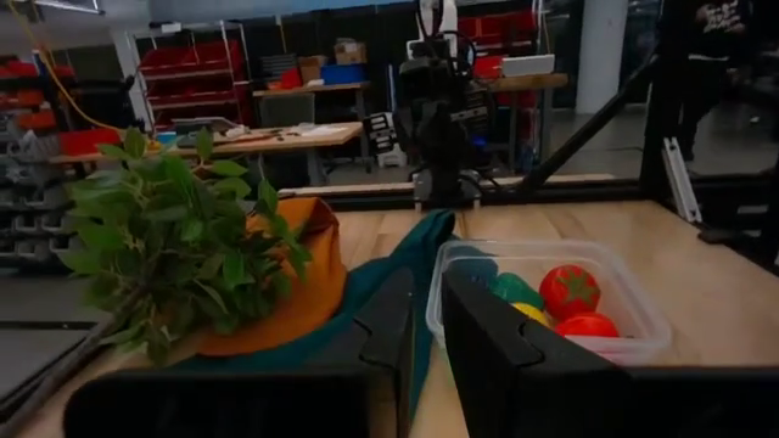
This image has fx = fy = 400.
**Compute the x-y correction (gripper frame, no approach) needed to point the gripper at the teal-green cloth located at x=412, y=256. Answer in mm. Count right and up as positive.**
8, -104

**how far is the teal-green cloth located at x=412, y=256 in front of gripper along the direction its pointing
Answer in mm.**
250

